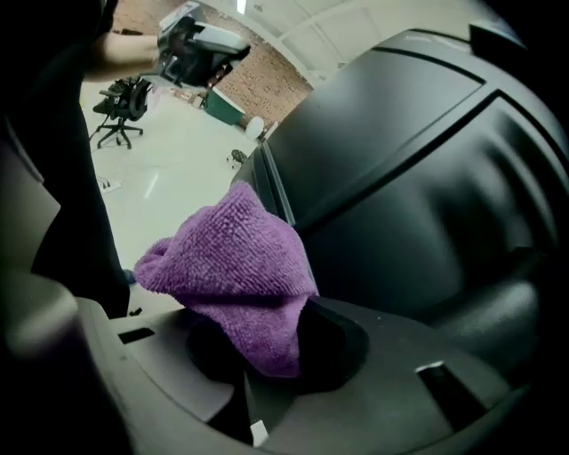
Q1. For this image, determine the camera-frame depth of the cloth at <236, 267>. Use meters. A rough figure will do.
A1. 0.06 meters from the camera.

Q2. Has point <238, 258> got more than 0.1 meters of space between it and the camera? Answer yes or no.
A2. no

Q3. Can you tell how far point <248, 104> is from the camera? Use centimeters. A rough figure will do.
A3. 282 centimeters or so.

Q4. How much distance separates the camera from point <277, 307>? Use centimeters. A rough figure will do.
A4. I'd estimate 7 centimeters.

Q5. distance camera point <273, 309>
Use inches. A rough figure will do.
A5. That's 3 inches.

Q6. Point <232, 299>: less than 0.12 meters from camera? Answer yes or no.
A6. yes

